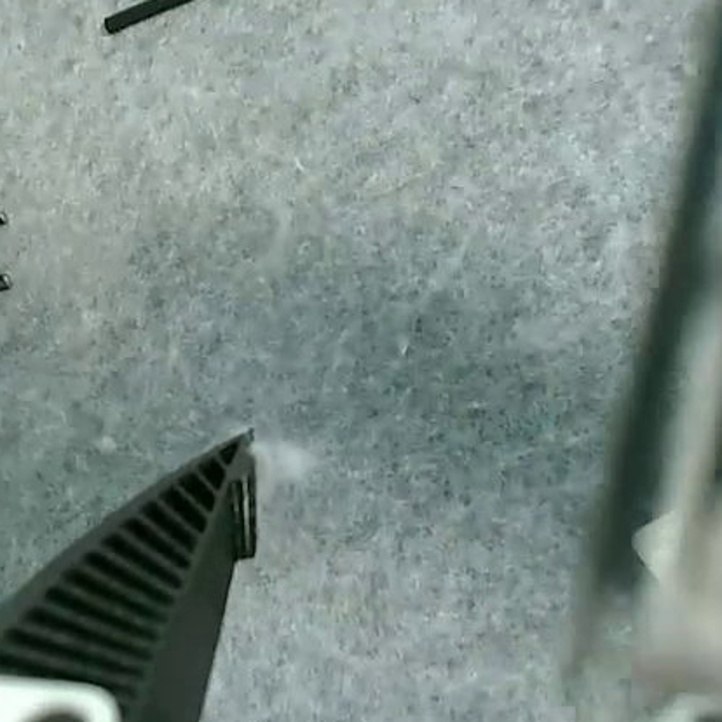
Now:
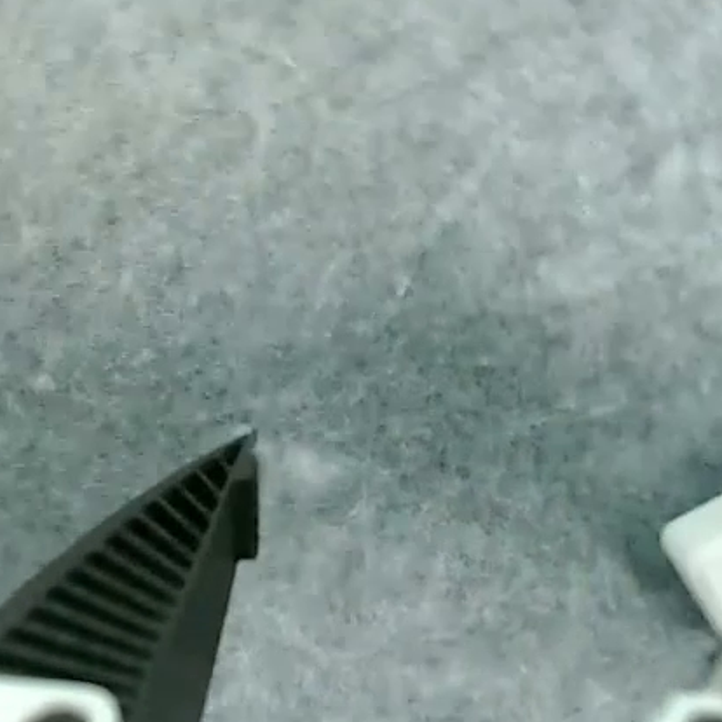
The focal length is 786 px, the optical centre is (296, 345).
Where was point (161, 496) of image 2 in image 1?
on the gripper
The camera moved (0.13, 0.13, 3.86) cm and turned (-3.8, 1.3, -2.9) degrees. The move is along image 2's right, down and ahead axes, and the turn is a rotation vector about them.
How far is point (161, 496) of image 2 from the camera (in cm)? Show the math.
Match in image 1: it moves with the camera, so can't triangulate
Depth by eye ≈ 11.2 cm
